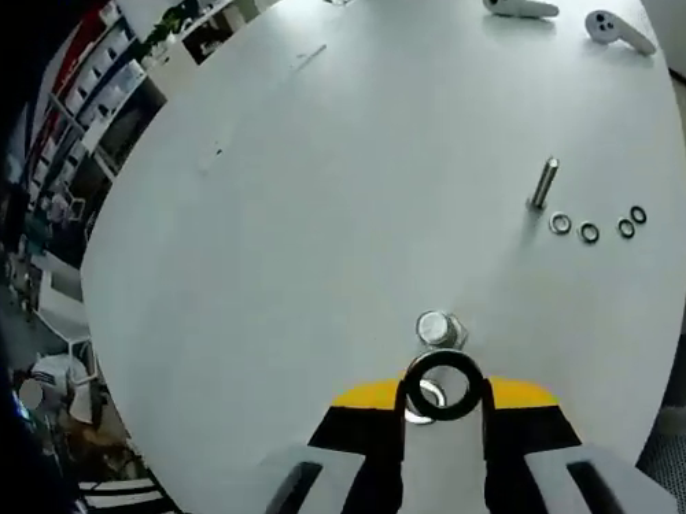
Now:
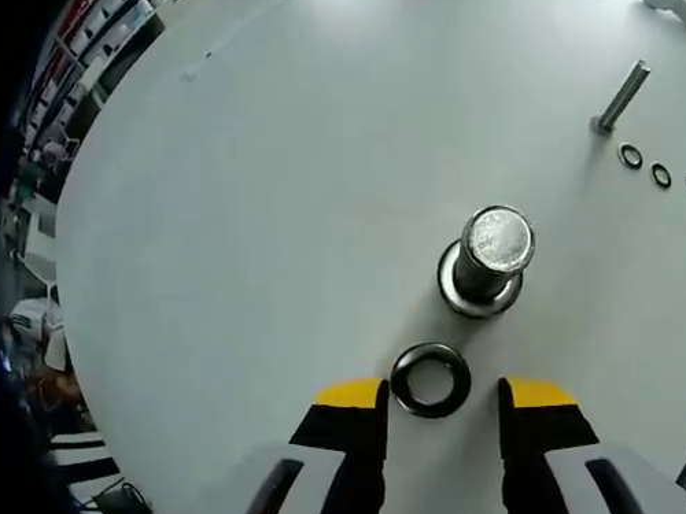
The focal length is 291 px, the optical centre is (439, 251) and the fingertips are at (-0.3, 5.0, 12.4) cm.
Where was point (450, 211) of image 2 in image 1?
[424, 288]
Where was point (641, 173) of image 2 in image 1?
[570, 236]
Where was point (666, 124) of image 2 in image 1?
[598, 179]
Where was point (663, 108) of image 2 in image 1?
[597, 163]
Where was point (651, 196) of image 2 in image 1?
[580, 254]
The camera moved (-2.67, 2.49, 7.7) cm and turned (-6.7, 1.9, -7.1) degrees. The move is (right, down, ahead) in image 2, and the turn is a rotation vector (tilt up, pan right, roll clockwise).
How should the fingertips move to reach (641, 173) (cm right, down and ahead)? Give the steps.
In image 1: (570, 236)
Lens distortion: too large to triangulate
Depth ≈ 15.1 cm
Right of the camera ≈ 13.1 cm
Down from the camera ≈ -5.1 cm
Offset = (right, down, depth) - fingertips = (13.1, -5.1, 15.1) - (-0.3, 5.0, 12.4) = (13.4, -10.1, 2.7) cm
Would closing now pinch that exact spot? no
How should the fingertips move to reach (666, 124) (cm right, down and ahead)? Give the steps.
In image 1: (598, 179)
Lens distortion: too large to triangulate
Depth ≈ 16.3 cm
Right of the camera ≈ 18.1 cm
Down from the camera ≈ -10.2 cm
Offset = (right, down, depth) - fingertips = (18.1, -10.2, 16.3) - (-0.3, 5.0, 12.4) = (18.4, -15.2, 3.9) cm
Would closing now pinch that exact spot? no
